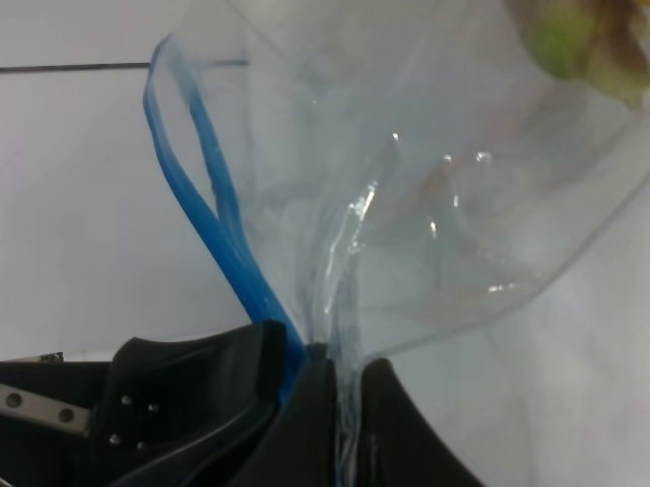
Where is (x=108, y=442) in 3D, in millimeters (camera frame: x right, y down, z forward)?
(-37, 34, 106)

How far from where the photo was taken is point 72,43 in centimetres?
62.8

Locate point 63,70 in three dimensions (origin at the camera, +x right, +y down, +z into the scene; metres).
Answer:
(-0.269, -0.184, 0.641)

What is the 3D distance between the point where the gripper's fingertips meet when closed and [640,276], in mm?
153

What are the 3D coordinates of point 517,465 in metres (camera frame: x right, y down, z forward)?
(0.100, 0.111, 0.316)

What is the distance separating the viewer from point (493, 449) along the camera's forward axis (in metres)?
0.34

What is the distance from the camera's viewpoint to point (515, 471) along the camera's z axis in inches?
12.54

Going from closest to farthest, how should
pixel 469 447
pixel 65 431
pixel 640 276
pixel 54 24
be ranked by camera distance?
1. pixel 65 431
2. pixel 640 276
3. pixel 469 447
4. pixel 54 24

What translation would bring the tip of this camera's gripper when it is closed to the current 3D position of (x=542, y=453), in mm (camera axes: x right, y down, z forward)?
(100, 67, 174)

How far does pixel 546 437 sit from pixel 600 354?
0.06 m

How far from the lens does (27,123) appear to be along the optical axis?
67.1cm

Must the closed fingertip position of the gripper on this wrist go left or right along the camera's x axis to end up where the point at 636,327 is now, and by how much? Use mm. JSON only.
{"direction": "right", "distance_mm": 112}

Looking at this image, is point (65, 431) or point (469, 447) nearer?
point (65, 431)

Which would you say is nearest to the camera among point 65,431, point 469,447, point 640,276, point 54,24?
point 65,431

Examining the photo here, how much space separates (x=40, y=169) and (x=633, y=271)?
65.8 centimetres

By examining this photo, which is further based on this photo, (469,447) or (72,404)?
(469,447)

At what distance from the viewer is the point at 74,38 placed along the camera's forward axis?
2.050 ft

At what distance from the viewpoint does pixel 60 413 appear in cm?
9.7

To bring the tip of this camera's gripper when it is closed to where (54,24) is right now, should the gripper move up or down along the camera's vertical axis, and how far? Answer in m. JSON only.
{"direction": "up", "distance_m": 0.253}

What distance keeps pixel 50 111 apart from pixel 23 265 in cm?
22.5

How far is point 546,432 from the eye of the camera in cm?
29.1

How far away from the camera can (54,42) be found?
0.62 m

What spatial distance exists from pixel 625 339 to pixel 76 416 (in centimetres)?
20.7

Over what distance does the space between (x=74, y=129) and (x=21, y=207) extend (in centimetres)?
12.8

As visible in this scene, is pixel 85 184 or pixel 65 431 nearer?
pixel 65 431

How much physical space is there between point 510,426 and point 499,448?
0.02m

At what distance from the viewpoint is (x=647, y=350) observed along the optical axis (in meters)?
0.23
